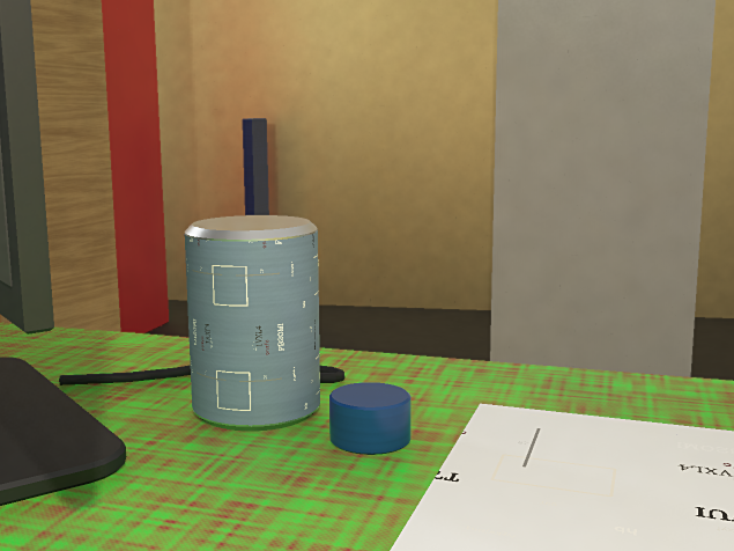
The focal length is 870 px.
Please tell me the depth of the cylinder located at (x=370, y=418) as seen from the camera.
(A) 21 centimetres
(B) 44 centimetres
B
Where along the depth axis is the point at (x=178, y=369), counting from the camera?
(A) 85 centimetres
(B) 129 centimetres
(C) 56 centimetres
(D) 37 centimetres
C
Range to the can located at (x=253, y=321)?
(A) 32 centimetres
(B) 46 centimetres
B
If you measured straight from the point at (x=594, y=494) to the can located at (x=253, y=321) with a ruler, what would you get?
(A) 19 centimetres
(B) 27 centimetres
A
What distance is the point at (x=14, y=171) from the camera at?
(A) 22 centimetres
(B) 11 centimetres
A
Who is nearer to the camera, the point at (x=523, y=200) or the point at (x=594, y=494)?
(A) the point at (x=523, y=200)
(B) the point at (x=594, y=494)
B
